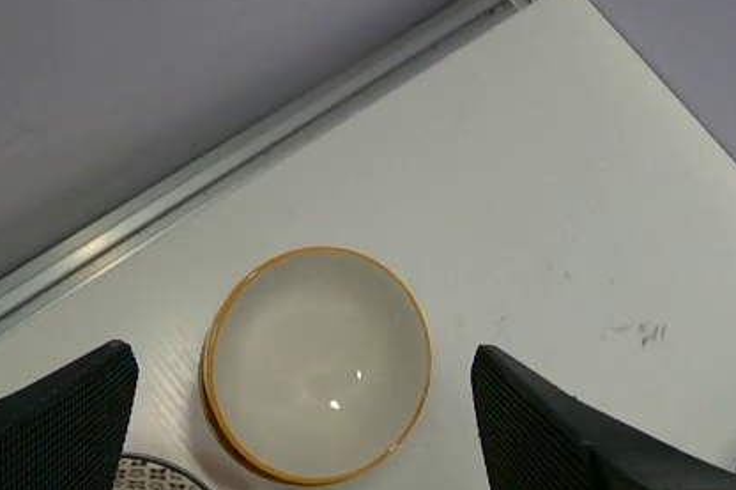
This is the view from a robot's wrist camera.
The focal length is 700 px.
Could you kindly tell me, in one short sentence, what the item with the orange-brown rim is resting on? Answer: It is resting on a white tabletop.
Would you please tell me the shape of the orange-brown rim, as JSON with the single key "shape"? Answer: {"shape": "round"}
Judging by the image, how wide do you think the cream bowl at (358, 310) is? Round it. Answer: Just about 0.11 meters.
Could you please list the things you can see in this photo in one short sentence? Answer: I can see a pale bowl with an orange-brown rim, part of a black-and-white patterned item, a white tabletop, a metal rail and two black gripper fingers.
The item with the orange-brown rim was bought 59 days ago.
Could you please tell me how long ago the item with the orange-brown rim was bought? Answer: 59 days ago
